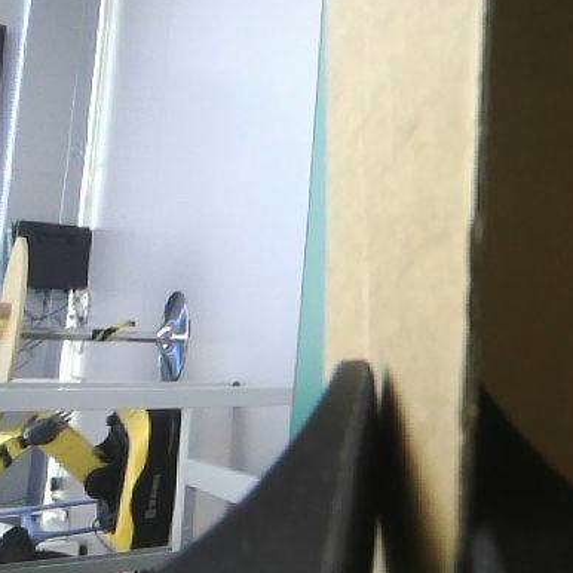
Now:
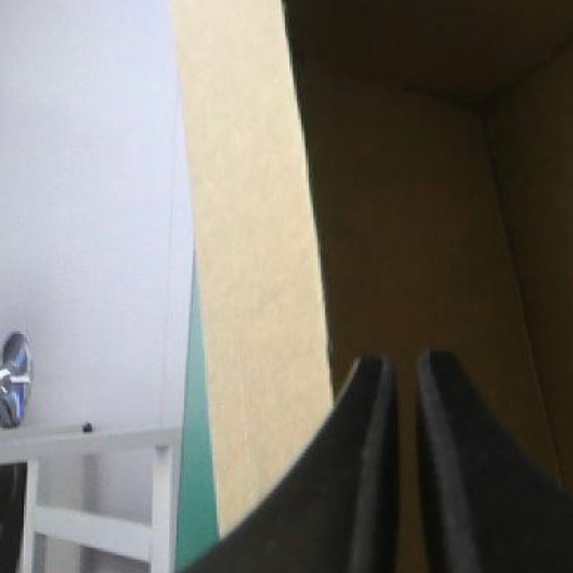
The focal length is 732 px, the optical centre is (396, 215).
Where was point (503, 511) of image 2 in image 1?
on the gripper
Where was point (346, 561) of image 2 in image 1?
on the gripper
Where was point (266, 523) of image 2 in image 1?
on the gripper
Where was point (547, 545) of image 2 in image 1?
on the gripper
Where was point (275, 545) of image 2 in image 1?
on the gripper
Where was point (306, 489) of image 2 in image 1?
on the gripper
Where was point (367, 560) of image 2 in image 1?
on the gripper
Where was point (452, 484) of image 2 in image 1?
on the gripper
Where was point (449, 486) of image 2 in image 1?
on the gripper
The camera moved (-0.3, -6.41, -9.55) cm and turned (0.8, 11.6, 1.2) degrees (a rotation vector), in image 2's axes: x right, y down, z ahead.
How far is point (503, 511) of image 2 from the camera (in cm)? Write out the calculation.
Match in image 1: it moves with the camera, so can't triangulate
Depth by eye ≈ 7.3 cm
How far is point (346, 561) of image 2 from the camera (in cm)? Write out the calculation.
Match in image 1: it moves with the camera, so can't triangulate
Depth by eye ≈ 6.5 cm
